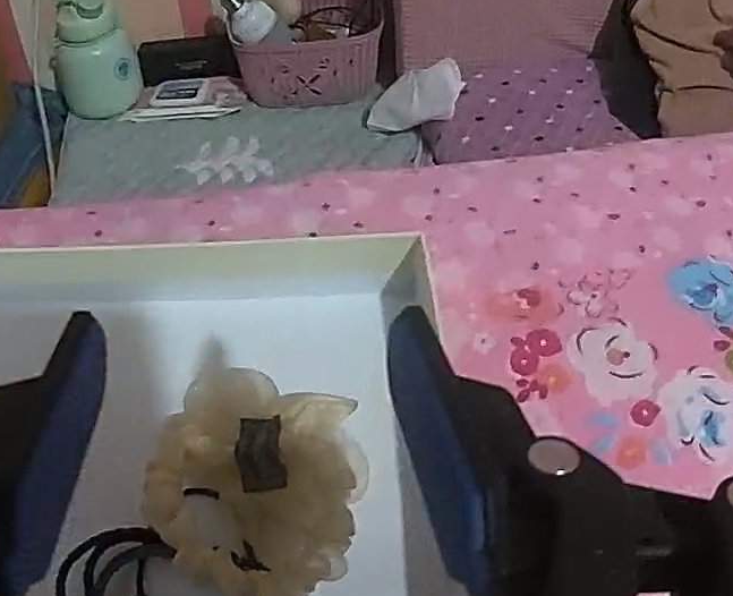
**What distance separates the cream scrunchie seen at (257, 490) from the camera (cm)?**
21.9 cm.

**Which is farther away in this picture, the pink basket seen at (308, 65) or the surface at (621, 380)?**
The pink basket seen at (308, 65).

**Checking: how far is the tray seen at (70, 263) from my camera right now (cm)?**
26.6 cm.

**Could you tell me how far apart the cream scrunchie seen at (257, 490) and the pink basket seen at (308, 65) really are (cm)?**
70.4 cm.

**Find the distance between the surface at (556, 35) and the camera. In cm, please.**
81.9 cm.

**In this picture, how far from the camera is the green bottle seen at (95, 70) (cm)?**
82.2 cm.

